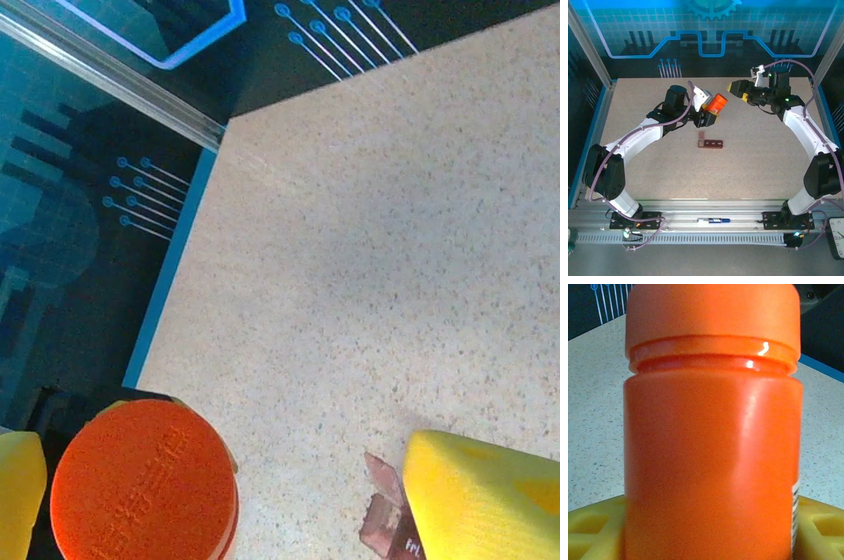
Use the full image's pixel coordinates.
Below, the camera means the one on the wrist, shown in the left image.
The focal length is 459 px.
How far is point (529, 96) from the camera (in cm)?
37.2
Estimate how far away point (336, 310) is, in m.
0.466
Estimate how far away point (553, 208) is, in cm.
33.0
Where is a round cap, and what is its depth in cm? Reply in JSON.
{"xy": [145, 485], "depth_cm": 12.1}
